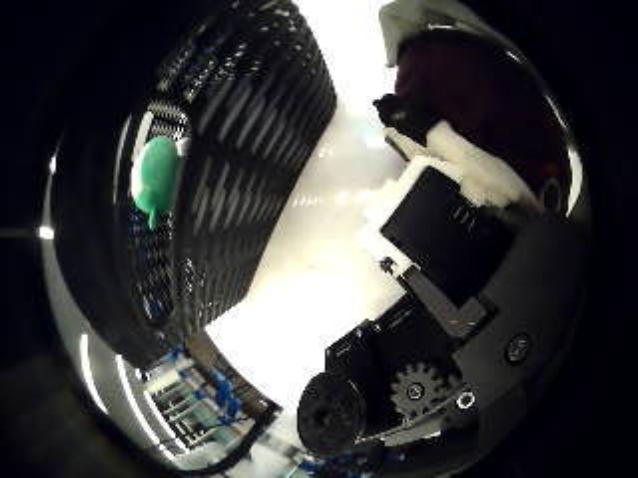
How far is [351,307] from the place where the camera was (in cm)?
10.9

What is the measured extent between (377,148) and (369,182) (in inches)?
0.99

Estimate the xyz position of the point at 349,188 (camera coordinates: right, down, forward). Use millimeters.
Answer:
(24, -34, 101)

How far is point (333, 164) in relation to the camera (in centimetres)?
10.4

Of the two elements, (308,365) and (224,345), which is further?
(224,345)

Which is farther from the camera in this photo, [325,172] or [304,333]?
[304,333]

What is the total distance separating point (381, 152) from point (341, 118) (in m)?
0.042

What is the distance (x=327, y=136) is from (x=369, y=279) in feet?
0.367

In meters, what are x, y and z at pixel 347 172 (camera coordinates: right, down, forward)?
(0.022, -0.046, 0.101)

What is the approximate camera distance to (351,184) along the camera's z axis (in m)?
0.100

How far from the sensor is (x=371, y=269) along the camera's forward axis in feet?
0.330

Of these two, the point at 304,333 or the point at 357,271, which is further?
the point at 304,333

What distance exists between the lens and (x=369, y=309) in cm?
10.3

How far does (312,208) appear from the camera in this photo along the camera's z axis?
0.115 m

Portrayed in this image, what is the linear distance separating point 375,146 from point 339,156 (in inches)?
1.05

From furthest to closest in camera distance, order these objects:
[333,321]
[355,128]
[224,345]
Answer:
[224,345], [333,321], [355,128]

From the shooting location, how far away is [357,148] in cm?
9.5

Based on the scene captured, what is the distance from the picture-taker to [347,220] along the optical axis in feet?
0.343

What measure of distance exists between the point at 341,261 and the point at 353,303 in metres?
0.035

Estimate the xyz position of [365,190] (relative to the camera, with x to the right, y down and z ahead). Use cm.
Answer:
(3.4, -3.1, 9.7)

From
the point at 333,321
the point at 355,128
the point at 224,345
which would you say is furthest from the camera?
the point at 224,345

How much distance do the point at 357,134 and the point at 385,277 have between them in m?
0.105

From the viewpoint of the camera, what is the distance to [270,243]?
135mm
